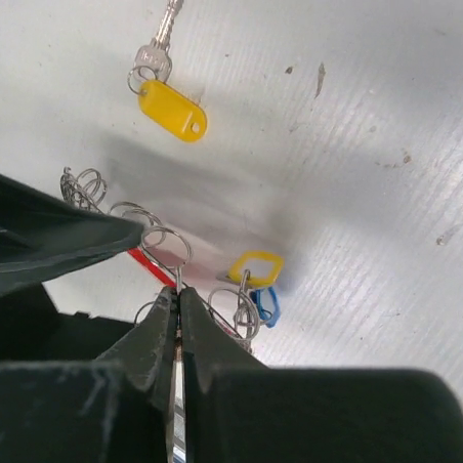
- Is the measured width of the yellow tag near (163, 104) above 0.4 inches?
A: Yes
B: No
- A
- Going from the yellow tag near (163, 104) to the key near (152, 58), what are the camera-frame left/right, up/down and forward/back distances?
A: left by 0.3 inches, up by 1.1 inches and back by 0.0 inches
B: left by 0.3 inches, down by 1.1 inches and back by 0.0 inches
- A
